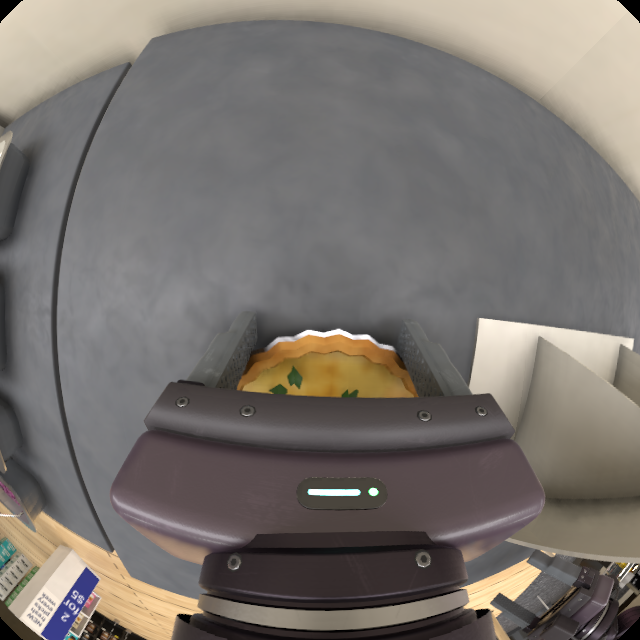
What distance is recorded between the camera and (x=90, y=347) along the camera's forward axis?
0.163 m

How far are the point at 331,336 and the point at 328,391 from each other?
0.032 metres

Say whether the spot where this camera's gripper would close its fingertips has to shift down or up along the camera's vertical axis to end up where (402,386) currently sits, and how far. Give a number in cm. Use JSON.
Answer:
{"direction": "down", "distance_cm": 3.5}

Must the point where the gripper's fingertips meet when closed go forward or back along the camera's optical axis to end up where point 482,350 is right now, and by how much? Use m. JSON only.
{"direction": "forward", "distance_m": 0.020}

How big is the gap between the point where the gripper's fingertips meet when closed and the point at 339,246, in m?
0.057

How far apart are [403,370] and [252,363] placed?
8.7cm

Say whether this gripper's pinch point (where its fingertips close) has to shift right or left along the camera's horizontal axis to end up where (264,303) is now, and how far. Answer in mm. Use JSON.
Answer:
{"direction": "left", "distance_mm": 42}

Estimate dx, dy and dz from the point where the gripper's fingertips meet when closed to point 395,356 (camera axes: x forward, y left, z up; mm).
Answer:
(-14, -39, -16)

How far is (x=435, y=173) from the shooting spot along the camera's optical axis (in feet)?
0.571

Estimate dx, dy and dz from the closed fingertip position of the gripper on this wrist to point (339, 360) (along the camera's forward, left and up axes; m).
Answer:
(-0.014, -0.006, -0.017)

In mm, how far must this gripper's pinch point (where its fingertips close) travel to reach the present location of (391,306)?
49

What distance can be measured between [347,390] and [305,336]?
4.0 cm

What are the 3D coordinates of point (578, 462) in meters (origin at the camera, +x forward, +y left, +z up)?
(0.113, -0.205, -0.113)

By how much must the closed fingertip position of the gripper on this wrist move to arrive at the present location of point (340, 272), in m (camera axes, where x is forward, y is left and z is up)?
(0.011, -0.008, 0.038)

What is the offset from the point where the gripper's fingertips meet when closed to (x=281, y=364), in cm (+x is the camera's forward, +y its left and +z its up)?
(-1.6, 2.7, -1.9)

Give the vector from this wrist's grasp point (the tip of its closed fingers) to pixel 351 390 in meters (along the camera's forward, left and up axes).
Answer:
(-0.014, -0.013, -0.035)

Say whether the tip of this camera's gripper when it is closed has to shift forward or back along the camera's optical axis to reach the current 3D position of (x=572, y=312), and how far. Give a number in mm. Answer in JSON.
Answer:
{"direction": "forward", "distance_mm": 32}

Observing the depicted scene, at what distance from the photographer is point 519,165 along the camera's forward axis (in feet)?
0.589

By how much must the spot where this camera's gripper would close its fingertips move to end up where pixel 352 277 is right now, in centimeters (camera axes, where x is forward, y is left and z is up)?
(1.1, -1.7, 3.5)

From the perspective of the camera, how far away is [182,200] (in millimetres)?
162
